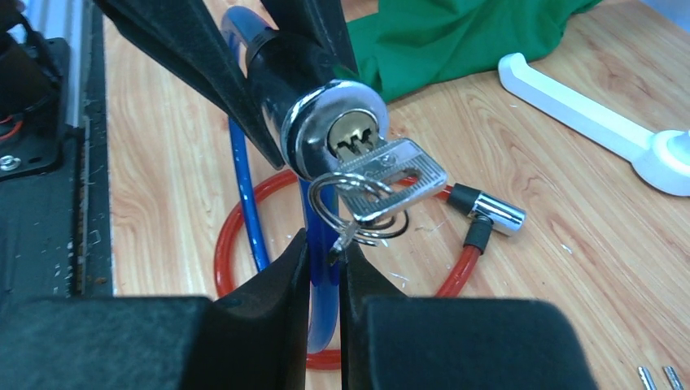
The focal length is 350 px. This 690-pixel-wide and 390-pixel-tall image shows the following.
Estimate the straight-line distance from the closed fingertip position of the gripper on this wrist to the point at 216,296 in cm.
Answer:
15.6

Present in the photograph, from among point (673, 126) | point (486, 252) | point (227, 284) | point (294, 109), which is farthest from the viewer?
point (673, 126)

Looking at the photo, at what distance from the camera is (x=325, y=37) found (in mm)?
97

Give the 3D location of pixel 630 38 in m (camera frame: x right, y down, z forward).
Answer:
(0.368, -0.197, 0.442)

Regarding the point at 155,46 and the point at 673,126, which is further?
the point at 673,126

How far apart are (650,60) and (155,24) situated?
0.550 m

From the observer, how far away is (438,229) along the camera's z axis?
0.296m

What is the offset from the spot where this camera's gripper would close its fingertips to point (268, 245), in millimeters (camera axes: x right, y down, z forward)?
(-54, 24, 137)

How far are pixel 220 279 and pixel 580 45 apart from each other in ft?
1.620

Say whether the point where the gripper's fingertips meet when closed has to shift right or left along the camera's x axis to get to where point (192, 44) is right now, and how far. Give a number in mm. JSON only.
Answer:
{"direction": "left", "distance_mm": 31}

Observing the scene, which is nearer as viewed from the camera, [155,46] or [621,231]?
[155,46]

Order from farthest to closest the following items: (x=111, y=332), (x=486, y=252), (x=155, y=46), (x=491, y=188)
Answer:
(x=491, y=188) → (x=486, y=252) → (x=155, y=46) → (x=111, y=332)

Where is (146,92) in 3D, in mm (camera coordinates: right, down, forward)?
(-213, -110, 379)

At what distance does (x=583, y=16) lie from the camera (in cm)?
46.6

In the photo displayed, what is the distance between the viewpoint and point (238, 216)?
0.959 feet

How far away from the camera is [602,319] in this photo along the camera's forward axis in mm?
258

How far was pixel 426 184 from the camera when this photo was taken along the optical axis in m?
0.066

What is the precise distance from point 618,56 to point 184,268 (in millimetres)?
536

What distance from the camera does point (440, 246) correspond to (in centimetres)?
28.8

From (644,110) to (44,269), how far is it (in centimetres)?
58.9

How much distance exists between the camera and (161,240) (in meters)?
0.287

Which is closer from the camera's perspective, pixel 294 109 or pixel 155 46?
pixel 294 109

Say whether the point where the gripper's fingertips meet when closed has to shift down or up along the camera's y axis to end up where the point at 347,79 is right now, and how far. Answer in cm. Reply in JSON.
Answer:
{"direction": "up", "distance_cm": 4.5}

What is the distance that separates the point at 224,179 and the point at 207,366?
29.6 centimetres

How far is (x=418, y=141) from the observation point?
34.6 cm

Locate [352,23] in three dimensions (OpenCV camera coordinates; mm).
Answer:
(14, -216, 443)

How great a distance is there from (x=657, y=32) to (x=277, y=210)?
535 mm
